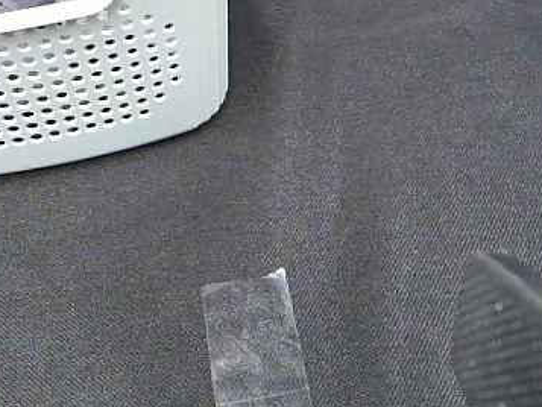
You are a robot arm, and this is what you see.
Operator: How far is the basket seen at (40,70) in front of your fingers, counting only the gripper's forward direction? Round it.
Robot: About 0.26m.
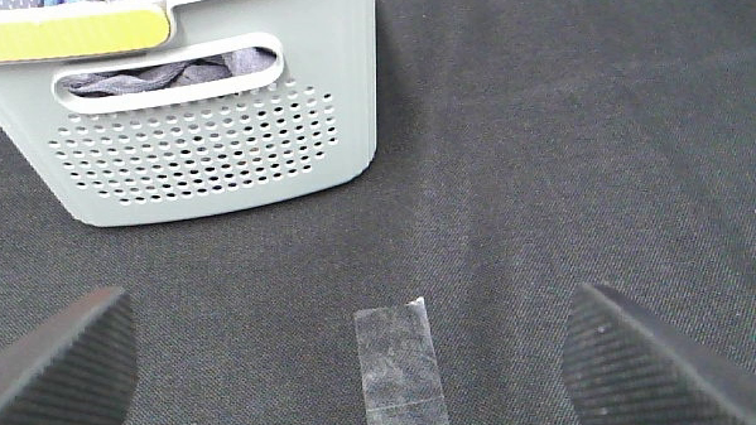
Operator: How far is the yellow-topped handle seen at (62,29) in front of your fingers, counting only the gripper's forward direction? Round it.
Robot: About 0.21m.
